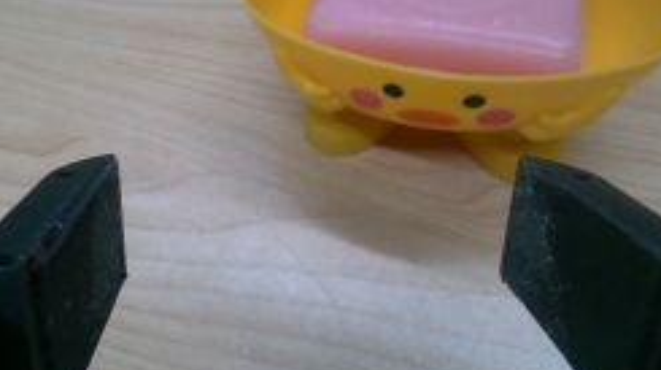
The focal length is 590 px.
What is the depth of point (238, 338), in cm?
17.4
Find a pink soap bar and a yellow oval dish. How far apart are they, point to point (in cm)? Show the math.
Pink soap bar: pixel (460, 6), depth ≈ 16.5 cm
Yellow oval dish: pixel (643, 12), depth ≈ 16.9 cm
Offset in the image plane ≈ 5.5 cm
Depth offset = 16.9 - 16.5 = 0.4 cm
Distance = √(offset in the image plane² + depth offset²) = √(5.5² + 0.4²) = 5.5 cm
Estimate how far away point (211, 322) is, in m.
0.18
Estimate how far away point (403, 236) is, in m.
0.19
